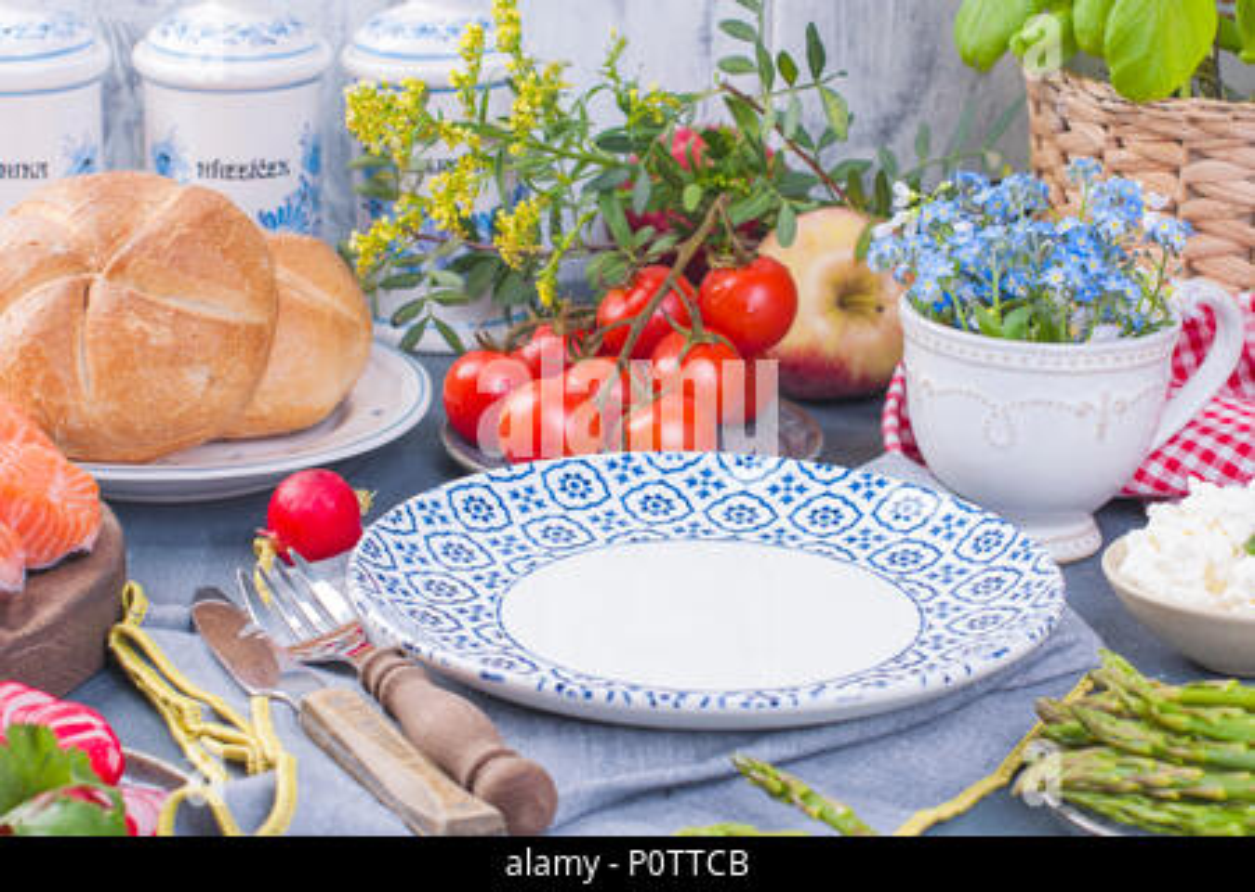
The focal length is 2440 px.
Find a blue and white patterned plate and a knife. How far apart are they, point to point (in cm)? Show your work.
Blue and white patterned plate: pixel (701, 589), depth ≈ 98.5 cm
Knife: pixel (344, 726), depth ≈ 84.0 cm
Offset in the image plane ≈ 13.3 cm
Depth offset = 98.5 - 84.0 = 14.5 cm
Total distance = √(offset in the image plane² + depth offset²) = √(13.3² + 14.5²) = 19.7 cm
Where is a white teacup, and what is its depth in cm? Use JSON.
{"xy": [1055, 416], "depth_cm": 103.2}
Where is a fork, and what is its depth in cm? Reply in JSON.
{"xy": [402, 692], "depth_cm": 85.7}
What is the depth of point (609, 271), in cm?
120.8
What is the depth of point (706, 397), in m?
1.124
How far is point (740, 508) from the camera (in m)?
1.046
